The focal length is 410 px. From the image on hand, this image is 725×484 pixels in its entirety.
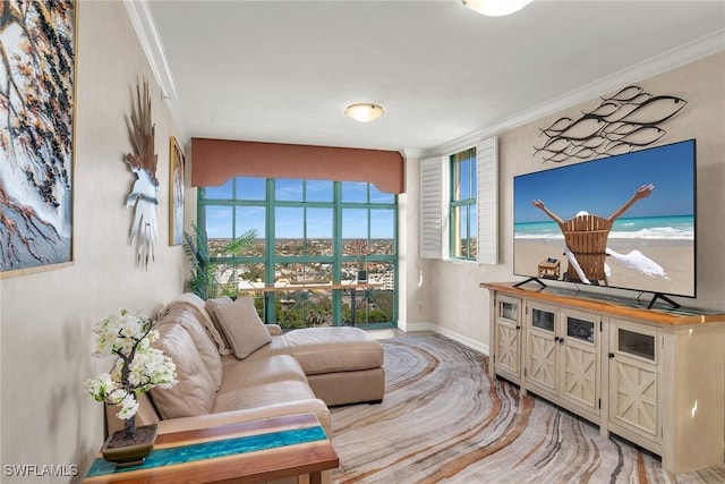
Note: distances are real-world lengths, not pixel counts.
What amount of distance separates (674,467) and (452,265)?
10.6 ft

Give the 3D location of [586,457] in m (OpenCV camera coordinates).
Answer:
(1.31, 1.26, 2.39)

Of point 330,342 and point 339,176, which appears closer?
point 330,342

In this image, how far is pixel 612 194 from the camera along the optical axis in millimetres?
2801

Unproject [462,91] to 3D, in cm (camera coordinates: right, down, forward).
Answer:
(80, -121, 326)

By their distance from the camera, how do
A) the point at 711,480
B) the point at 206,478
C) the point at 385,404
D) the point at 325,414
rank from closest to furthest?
1. the point at 206,478
2. the point at 325,414
3. the point at 711,480
4. the point at 385,404

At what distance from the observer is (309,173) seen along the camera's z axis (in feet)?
16.8

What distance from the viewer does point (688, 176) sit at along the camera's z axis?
2.32 metres

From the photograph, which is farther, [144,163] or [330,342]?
[330,342]

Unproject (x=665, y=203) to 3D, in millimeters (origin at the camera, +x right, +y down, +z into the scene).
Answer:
(1829, -232, 2457)

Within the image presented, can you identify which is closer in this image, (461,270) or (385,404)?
(385,404)

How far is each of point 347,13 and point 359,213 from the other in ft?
12.2

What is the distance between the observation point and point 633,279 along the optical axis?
2615 millimetres

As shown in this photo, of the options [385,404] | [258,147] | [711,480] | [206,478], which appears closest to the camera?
[206,478]

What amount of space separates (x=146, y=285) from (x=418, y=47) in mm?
2219

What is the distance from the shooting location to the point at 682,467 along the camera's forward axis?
2211 mm

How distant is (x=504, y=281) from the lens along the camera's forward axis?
4.16 meters

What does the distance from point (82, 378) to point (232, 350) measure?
1690 millimetres

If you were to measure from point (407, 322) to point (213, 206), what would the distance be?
2978mm

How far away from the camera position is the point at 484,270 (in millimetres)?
4566

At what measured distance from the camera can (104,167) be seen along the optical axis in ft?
5.29

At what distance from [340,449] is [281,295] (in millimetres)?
3119

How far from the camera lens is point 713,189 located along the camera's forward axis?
2408 mm
